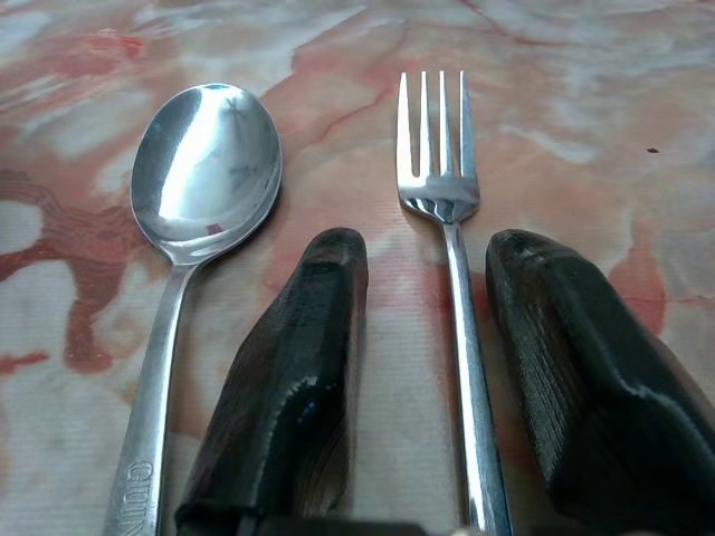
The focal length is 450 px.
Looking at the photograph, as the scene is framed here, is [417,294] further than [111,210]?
No

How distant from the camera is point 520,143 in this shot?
14.6 centimetres

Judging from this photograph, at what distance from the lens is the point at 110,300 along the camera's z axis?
10.9 cm

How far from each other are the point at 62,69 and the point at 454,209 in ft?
0.60

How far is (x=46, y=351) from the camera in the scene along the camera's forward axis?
0.330 feet

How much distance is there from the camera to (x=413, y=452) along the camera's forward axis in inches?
3.43

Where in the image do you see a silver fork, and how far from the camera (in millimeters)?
(453,280), 110 millimeters

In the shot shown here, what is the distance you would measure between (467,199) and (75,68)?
7.06 inches

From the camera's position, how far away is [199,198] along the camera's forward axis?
4.56 inches

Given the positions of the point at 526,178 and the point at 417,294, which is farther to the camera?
the point at 526,178

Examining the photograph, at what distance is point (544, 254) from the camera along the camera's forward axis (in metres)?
0.09

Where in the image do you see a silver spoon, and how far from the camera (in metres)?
(196,235), 0.113 metres

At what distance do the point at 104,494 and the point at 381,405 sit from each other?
0.05 m

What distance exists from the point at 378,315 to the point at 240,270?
1.48 inches

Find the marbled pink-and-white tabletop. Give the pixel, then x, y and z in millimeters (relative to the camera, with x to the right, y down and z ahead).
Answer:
(582, 123), at (79, -47, 154)

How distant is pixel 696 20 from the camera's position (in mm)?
211

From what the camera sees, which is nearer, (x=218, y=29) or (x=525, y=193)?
(x=525, y=193)

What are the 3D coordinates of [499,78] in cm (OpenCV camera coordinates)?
(5.8, -7.1, 17.6)

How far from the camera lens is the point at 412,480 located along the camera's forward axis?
0.08m

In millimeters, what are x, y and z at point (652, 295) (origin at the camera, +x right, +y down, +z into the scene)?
(70, 9, 104)
